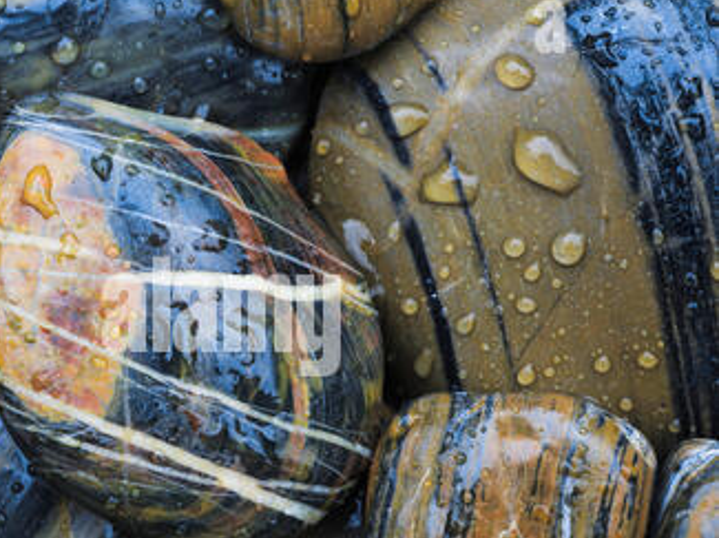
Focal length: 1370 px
* **the water droplet at 545,160 distance to camera:** 141 millimetres
* **line length the striped stone at 138,277 to the water droplet at 545,160:** 45 millimetres
* **the striped stone at 138,277 measured width:** 48 millimetres
